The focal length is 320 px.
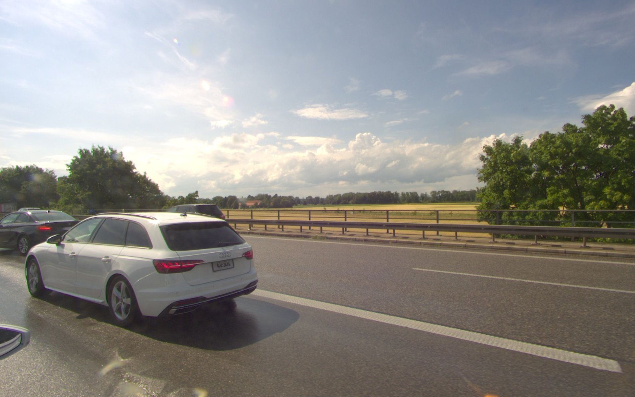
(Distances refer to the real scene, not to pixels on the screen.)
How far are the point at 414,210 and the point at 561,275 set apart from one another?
8064 millimetres

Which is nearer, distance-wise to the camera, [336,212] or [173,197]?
[336,212]

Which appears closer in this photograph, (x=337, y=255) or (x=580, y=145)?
(x=337, y=255)

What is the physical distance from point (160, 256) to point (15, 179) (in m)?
71.3

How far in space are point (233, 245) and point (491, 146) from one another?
64.9 feet

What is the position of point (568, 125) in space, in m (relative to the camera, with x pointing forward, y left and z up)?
(17.24, -13.31, 4.05)

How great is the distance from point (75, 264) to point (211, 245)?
88.6 inches

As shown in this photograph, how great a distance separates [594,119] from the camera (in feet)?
52.5

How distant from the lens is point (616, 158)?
1475 cm

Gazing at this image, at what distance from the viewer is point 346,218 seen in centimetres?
1703

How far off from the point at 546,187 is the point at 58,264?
2094cm

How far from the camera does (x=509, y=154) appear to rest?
713 inches

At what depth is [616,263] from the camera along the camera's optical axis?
8550 millimetres

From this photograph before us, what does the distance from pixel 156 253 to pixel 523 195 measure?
1869cm

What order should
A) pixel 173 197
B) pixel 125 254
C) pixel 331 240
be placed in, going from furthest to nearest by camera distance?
pixel 173 197, pixel 331 240, pixel 125 254

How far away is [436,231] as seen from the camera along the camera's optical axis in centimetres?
1313

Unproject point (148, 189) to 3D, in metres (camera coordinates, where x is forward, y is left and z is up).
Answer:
(44.89, 23.34, 2.08)

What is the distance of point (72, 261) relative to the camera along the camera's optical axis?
4.81m

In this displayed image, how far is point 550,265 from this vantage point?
26.9ft

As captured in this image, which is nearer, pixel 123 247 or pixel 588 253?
pixel 123 247

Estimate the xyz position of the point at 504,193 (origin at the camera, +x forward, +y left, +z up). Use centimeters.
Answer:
(1825, -1047, 63)

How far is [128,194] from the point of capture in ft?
134

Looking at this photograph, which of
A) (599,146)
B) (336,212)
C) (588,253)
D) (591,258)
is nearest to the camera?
(591,258)
